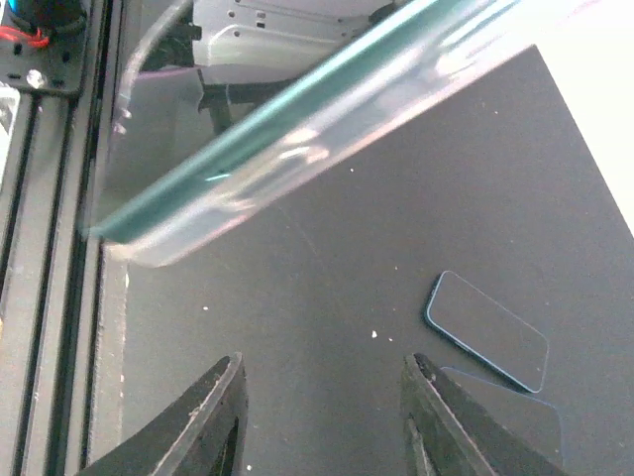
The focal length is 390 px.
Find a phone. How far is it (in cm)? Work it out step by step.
Position in the image: (474, 321)
Edges: (432, 292), (544, 370)
Apparent span = √((544 − 432)² + (370 − 292)²) = 136 px
Physical span ≈ 15.0 cm
Depth = focal length × physical span ÷ apparent span = 390 × 15.0 ÷ 136 = 43.0 cm
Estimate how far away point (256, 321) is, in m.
0.347
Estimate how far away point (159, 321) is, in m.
0.322
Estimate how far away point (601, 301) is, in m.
0.500
